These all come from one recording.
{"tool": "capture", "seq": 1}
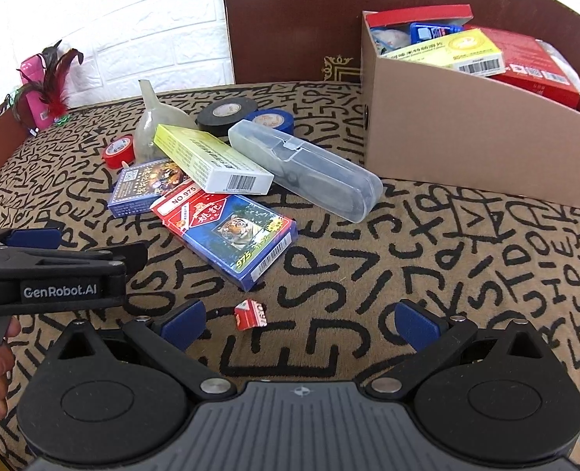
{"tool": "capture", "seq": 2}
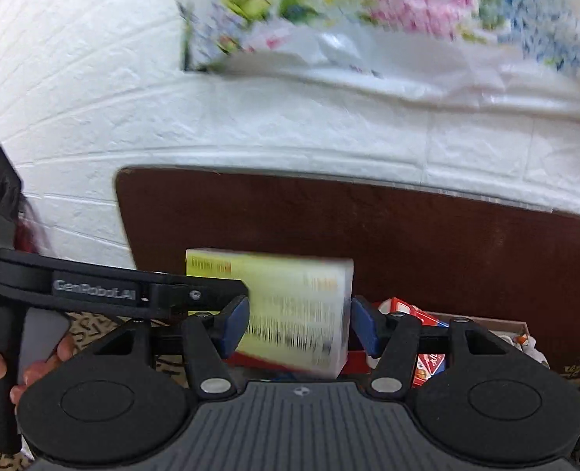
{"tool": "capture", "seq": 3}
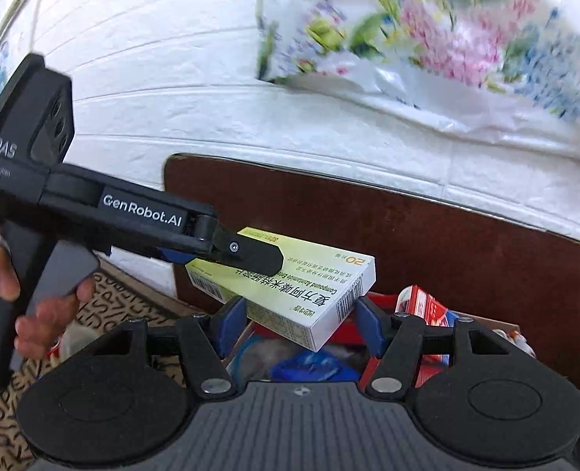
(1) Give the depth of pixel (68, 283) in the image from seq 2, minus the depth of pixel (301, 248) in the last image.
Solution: -3.2in
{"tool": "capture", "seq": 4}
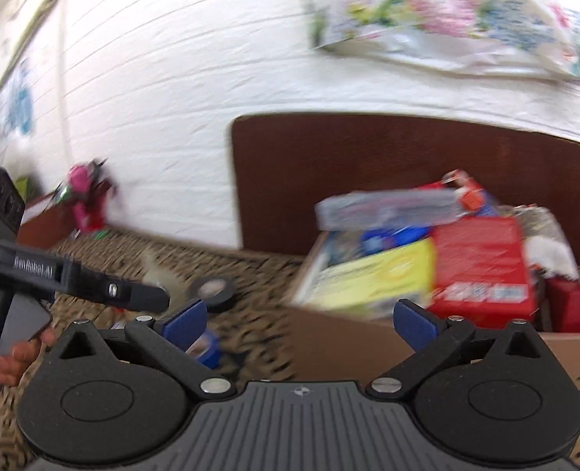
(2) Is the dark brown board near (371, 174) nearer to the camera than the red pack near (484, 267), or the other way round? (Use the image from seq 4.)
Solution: the red pack
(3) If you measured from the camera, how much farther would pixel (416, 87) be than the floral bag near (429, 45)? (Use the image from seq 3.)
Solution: approx. 1.5in
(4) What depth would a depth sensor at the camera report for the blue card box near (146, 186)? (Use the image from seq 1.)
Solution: approx. 10.3in
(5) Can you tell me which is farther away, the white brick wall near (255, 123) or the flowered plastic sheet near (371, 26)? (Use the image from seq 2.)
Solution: the white brick wall
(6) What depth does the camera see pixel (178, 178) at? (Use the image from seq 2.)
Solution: approx. 11.9in
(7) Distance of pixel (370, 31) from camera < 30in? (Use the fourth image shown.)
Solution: yes
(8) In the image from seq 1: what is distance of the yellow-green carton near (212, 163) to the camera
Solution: approx. 8.5in
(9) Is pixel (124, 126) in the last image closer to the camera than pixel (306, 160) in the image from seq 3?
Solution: no
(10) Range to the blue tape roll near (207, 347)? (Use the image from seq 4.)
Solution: approx. 12.4in
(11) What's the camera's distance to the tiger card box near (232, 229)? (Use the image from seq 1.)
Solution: approx. 8.4in
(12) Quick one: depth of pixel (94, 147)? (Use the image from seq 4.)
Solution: approx. 26.3in
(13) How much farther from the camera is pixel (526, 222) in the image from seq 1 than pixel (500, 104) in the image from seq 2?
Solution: 1.8in
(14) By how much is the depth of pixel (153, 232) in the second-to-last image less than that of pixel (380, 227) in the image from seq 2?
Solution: 5.9in
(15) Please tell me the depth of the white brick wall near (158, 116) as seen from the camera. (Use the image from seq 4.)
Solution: approx. 21.6in
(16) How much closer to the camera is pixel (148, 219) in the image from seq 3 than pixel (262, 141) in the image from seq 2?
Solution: 6.8in
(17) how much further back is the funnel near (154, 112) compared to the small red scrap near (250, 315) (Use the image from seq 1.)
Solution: approx. 4.1in
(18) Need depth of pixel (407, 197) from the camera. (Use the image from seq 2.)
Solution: approx. 9.0in
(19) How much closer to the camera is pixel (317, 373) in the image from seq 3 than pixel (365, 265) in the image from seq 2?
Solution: 2.2in
